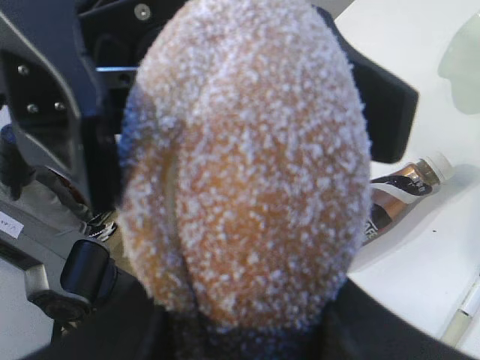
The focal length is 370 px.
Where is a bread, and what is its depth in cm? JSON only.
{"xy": [245, 157], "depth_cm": 6.5}
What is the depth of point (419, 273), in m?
0.360
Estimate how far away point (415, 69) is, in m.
0.529
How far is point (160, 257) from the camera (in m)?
0.069
